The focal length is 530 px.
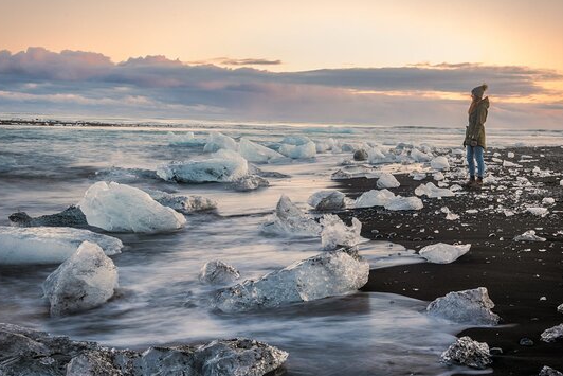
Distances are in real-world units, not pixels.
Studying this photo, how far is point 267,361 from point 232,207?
599 centimetres

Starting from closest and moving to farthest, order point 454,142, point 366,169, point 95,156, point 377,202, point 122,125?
point 377,202 < point 366,169 < point 95,156 < point 454,142 < point 122,125

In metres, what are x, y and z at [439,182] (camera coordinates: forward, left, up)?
(10.59, -3.16, 0.11)

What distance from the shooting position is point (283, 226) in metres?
5.86

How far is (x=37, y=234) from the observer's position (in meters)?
4.89

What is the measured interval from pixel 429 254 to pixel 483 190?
5322mm

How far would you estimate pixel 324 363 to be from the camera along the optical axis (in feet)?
8.25

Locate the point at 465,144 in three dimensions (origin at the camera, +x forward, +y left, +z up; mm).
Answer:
(10162, -3524, 833)

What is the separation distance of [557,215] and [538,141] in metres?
31.2

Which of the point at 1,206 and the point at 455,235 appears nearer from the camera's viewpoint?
the point at 455,235

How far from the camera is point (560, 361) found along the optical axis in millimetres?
2343

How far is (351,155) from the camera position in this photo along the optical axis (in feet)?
72.9

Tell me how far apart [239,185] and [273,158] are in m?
8.39

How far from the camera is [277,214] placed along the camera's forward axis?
6.06 metres

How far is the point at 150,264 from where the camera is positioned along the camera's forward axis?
4.87 m

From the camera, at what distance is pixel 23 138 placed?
24.3 m

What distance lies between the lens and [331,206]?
748 centimetres

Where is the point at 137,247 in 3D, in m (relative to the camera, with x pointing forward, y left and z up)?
(5.53, 1.49, -0.61)

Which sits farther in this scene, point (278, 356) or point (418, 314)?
point (418, 314)

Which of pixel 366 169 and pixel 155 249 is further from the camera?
pixel 366 169

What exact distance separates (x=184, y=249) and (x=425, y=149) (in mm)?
17406

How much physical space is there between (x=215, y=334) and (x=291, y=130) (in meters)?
45.8

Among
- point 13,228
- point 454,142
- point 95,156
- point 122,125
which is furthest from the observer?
point 122,125
